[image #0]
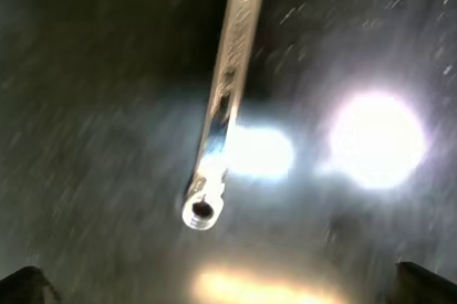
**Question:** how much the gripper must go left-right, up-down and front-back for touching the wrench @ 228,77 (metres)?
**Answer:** 0.003 meters to the right, 0.035 meters up and 0.085 meters forward

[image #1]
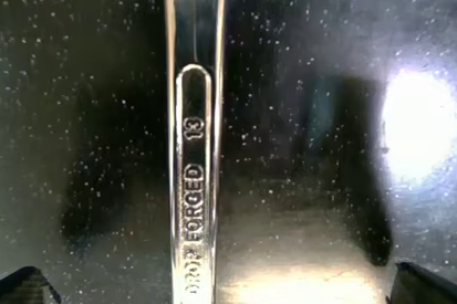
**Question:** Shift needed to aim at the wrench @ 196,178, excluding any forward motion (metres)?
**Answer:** 0.004 meters to the left and 0.029 meters up

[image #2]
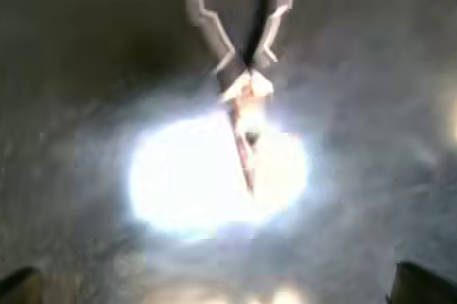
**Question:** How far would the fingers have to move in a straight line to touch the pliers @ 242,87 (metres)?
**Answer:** 0.143 meters

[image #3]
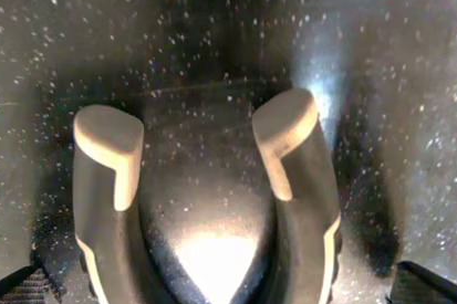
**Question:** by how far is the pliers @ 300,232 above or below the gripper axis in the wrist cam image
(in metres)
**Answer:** 0.029 meters up

